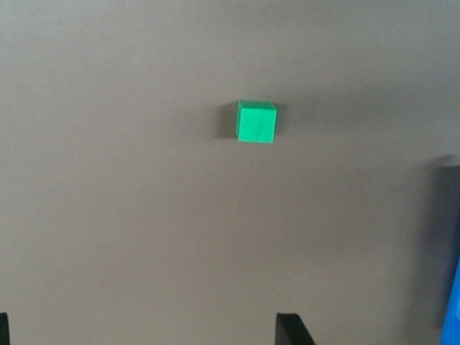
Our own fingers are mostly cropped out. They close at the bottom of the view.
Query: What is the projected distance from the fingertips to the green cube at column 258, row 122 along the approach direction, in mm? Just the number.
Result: 304
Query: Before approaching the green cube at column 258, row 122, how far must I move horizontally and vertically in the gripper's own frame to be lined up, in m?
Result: 0.098 right, then 0.087 up
